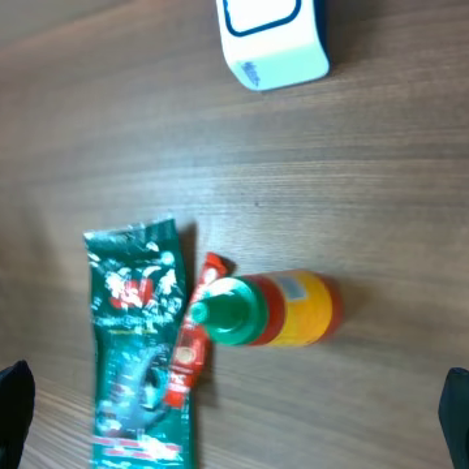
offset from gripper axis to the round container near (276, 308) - Right 2.5cm and down 8.6cm
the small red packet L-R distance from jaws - Left 4.5cm
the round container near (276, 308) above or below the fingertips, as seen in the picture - Above
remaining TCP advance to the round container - 15.8cm
